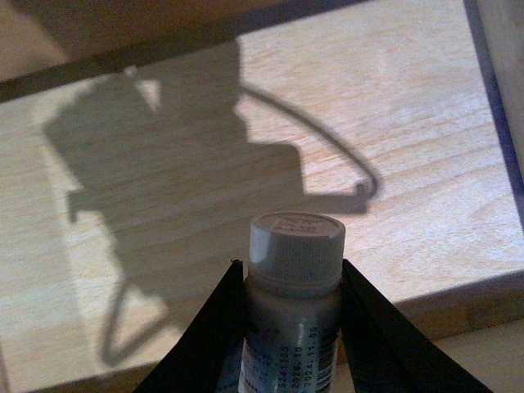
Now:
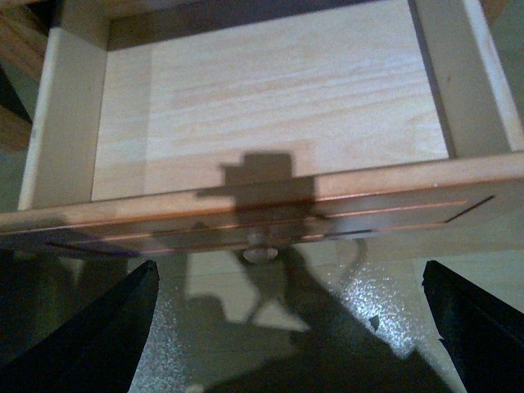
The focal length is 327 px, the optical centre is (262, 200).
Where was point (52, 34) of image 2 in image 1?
out of view
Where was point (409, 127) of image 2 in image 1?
[477, 224]
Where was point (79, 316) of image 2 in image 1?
on the gripper
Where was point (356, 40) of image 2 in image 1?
[384, 72]
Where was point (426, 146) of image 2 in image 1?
[502, 251]
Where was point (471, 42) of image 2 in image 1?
out of view
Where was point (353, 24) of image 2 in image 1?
[375, 40]
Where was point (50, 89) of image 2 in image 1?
out of view
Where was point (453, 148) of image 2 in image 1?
out of view
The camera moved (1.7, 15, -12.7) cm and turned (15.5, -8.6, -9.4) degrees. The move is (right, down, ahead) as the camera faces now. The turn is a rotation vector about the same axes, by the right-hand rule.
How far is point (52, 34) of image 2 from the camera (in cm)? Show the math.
Same point in image 1: out of view, so can't triangulate
Depth by eye ≈ 29.1 cm
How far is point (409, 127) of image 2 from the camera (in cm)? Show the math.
Same point in image 1: (477, 224)
Lens distortion: small
Corrected for the turn = (477, 224) rotated by (-15.5, 8.6, 9.4) degrees = (561, 375)
Disparity in y = 375 - 127 = 248 px
Pixels from centre = 375 - 200 = 175 px
Depth = (focal length · move down - pixels from centre · move ahead) / disparity = (327 · 15 - 175 · (-12.7)) / 248 = (4905 - (-2222.5)) / 248 = 7127.5 / 248 = 28.7 cm
